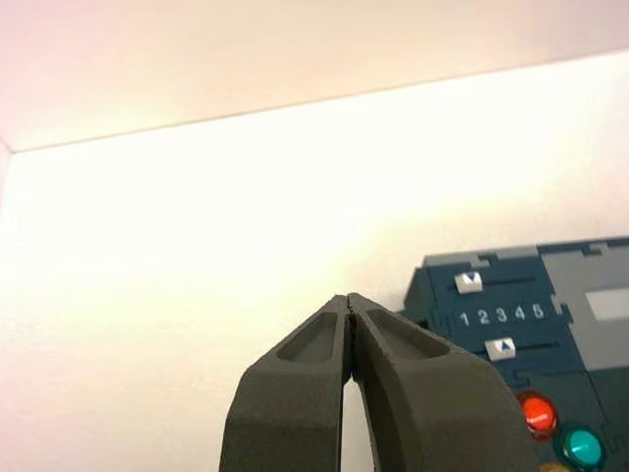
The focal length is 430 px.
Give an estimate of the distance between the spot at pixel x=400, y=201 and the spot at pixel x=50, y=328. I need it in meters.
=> Approximately 0.409 m.
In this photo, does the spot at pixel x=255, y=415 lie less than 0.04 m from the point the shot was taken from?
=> Nope.
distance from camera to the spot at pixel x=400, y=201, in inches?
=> Approximately 20.1 in.
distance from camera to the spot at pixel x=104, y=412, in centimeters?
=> Approximately 39.8 cm.
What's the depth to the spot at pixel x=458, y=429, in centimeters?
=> Approximately 6.9 cm.
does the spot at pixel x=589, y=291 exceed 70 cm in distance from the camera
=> Nope.
